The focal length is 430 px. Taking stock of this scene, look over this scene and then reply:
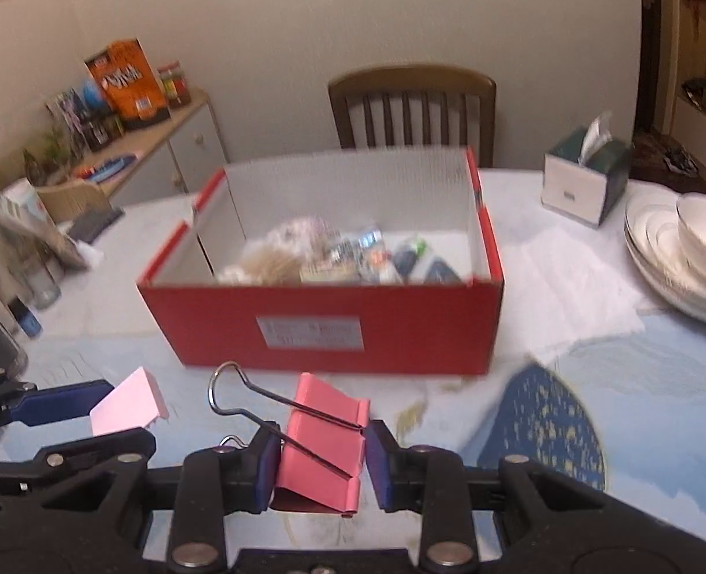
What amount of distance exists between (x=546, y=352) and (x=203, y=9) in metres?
1.20

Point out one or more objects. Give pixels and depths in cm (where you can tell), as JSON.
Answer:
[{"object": "tissue box", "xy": [586, 180], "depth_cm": 45.4}, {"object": "red box", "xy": [321, 328], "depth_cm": 32.3}, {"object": "bowl", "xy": [705, 258]}]

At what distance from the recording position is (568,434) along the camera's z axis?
0.957ft

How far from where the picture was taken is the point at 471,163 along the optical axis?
399mm

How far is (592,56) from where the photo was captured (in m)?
0.98

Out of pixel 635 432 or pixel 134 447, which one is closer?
pixel 134 447

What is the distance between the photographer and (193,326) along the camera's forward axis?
13.55 inches

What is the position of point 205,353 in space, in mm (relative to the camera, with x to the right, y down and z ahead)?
(-133, 58, 371)

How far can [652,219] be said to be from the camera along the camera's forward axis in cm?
41.5

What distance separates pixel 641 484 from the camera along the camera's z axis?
24.7 cm

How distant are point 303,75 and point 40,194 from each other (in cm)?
76.5

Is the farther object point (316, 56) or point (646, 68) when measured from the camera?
point (646, 68)

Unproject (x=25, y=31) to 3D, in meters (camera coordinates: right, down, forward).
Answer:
(-0.837, -0.716, 0.743)

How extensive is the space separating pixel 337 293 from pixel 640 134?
3.15m

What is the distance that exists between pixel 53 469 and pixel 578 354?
38.7 centimetres

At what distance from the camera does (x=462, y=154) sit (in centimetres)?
42.8

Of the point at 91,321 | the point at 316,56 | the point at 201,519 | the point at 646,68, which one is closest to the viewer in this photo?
the point at 201,519

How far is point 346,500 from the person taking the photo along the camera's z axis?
0.431 feet
